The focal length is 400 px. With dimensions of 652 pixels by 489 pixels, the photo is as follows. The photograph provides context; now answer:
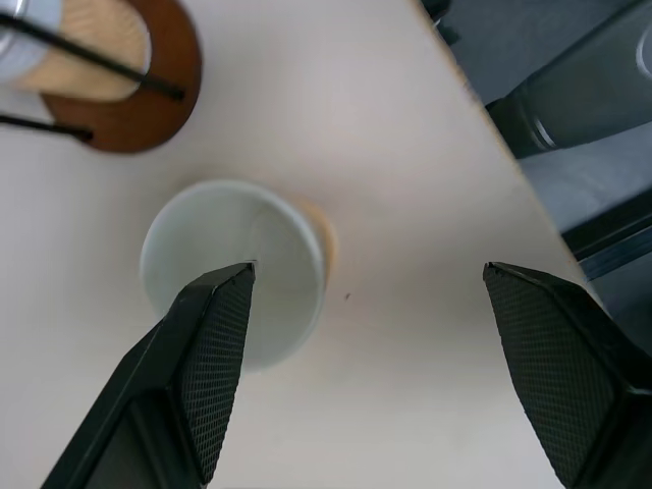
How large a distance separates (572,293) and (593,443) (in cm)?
2.6

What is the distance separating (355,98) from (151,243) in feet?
0.44

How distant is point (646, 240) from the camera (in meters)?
0.89

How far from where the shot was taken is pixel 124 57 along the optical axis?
0.21 metres

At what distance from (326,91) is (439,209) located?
9.1 centimetres

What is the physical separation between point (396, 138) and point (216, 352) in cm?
17.7

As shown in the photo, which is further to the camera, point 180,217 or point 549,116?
point 549,116

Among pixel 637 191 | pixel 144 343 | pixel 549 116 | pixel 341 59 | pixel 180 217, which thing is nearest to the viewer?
pixel 144 343

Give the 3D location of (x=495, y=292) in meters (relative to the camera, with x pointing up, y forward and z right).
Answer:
(-0.012, 0.102, 0.043)

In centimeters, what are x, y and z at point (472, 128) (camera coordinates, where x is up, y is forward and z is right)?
(6.3, 21.4, 7.8)

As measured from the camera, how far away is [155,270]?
0.16 meters

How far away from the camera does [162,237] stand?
160mm

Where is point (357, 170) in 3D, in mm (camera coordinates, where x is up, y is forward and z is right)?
(43, 228, 17)

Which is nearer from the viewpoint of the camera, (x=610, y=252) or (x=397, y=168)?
(x=397, y=168)

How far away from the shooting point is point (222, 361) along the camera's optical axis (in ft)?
0.26

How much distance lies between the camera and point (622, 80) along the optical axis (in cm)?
30.0

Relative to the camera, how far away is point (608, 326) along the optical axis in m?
0.07

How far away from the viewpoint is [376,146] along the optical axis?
0.22 m

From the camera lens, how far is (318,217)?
23.2 cm

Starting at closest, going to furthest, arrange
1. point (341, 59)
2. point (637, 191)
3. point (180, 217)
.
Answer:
1. point (180, 217)
2. point (341, 59)
3. point (637, 191)

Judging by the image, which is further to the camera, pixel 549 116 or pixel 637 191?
pixel 637 191

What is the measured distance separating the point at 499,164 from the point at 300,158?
4.33 inches

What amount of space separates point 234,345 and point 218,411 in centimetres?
1.5
